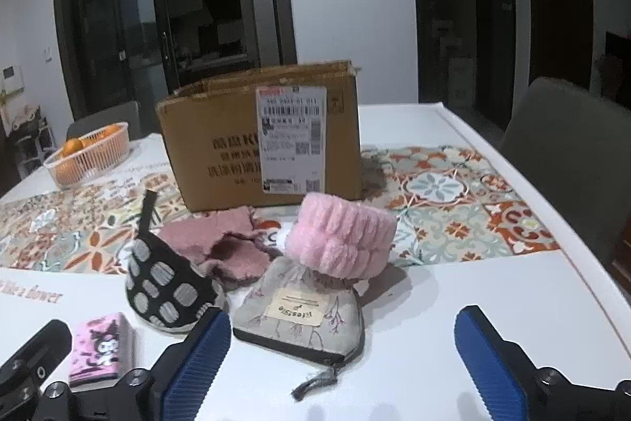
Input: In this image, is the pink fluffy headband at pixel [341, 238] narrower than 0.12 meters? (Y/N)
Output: Y.
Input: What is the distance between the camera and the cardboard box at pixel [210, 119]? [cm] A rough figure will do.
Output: 32
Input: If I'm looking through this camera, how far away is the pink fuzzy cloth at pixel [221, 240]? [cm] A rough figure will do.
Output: 28
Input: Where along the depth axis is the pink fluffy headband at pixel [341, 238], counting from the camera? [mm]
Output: 214
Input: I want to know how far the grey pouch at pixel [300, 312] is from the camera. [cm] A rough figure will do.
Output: 23
